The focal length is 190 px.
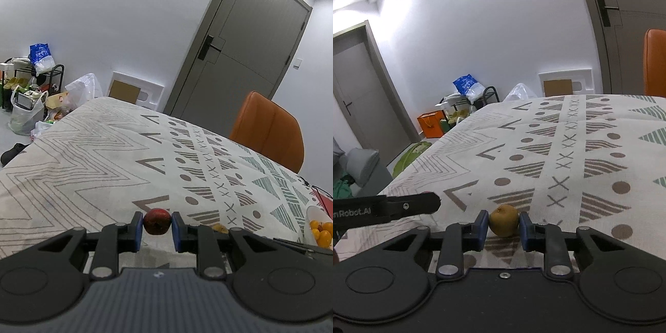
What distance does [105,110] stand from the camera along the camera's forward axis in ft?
1.184

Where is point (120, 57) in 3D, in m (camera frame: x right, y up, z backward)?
(-0.369, 0.909, -1.365)

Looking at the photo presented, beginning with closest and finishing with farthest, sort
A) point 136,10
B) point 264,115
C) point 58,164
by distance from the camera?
point 58,164
point 264,115
point 136,10

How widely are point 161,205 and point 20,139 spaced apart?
1.489 m

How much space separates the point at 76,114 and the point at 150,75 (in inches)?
52.64

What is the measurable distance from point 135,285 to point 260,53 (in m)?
1.831

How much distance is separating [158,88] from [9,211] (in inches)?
61.20

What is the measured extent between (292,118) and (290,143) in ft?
0.405

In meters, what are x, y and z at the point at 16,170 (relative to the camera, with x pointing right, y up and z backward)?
(-0.172, -0.003, -0.168)

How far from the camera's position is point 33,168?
18.2 cm

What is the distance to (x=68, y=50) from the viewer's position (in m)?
1.273

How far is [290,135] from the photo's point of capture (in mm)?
764

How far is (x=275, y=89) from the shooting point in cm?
148.7

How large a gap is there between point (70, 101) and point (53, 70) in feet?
1.045

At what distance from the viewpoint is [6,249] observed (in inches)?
4.14

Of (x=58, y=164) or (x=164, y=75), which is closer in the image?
(x=58, y=164)

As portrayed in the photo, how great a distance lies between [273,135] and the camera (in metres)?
0.772

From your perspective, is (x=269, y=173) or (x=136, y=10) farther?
(x=136, y=10)

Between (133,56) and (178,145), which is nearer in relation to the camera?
(178,145)

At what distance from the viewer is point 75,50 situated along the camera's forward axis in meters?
1.285

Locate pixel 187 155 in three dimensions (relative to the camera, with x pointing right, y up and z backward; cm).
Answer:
(3.8, 1.9, -33.9)

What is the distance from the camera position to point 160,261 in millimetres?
164

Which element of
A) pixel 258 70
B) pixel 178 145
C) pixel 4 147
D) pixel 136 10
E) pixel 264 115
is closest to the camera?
pixel 178 145
